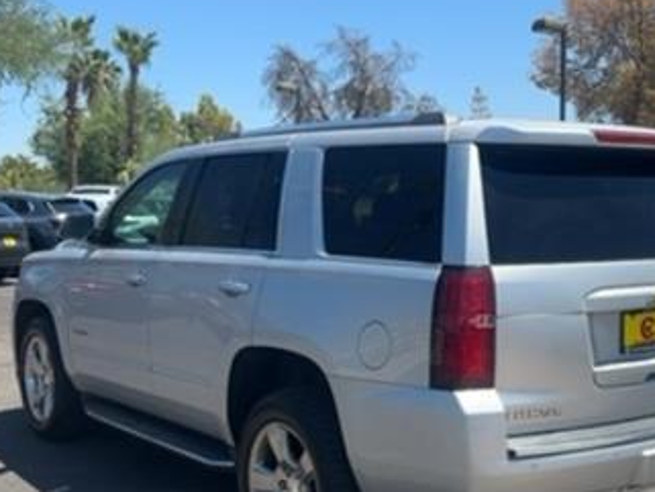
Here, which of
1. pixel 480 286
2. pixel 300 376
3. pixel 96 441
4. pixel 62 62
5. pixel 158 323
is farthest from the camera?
pixel 62 62

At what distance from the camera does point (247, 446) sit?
186 inches

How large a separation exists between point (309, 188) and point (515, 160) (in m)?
1.05

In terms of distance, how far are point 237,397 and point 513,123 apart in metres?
1.85

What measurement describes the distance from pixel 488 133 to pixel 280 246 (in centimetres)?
117

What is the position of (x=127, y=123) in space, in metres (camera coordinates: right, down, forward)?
(-11.55, -7.07, 63.23)

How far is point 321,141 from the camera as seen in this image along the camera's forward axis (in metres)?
4.81

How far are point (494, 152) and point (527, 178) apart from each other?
6.9 inches

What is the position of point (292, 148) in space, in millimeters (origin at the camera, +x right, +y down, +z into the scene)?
(-156, -452, 4969)

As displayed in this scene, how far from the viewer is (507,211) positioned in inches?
158

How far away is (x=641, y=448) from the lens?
13.3 feet

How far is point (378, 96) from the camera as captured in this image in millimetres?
41449

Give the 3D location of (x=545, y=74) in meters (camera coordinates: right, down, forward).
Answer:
(8.57, -6.72, 41.33)

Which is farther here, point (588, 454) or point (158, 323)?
point (158, 323)

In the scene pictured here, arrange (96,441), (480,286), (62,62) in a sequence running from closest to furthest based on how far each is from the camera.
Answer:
1. (480,286)
2. (96,441)
3. (62,62)

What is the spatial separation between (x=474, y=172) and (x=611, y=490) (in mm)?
1357

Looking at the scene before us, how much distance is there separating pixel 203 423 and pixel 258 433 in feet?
2.32

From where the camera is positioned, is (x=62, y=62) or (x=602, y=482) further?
(x=62, y=62)

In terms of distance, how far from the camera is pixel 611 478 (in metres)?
3.98

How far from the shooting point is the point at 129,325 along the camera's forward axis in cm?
586

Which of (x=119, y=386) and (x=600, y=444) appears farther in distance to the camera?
(x=119, y=386)

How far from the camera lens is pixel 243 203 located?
5.22 metres

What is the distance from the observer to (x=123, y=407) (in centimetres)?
616
